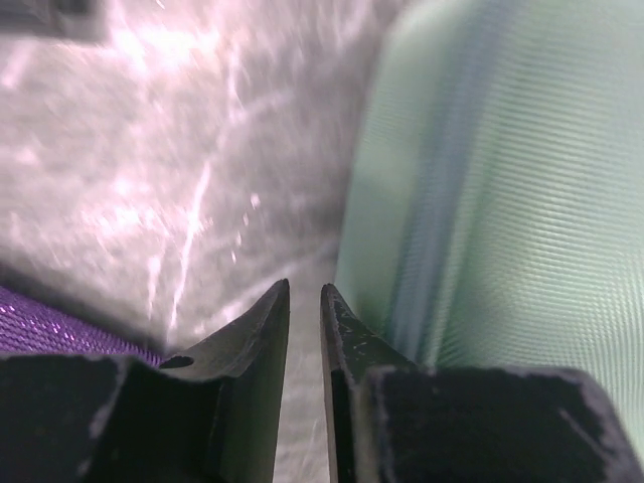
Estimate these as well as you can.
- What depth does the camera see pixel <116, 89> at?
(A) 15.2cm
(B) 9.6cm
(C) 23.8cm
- (A)
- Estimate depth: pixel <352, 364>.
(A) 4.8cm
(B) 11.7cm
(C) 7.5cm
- (C)
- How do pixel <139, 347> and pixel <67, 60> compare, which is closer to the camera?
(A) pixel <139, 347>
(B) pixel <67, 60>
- (B)
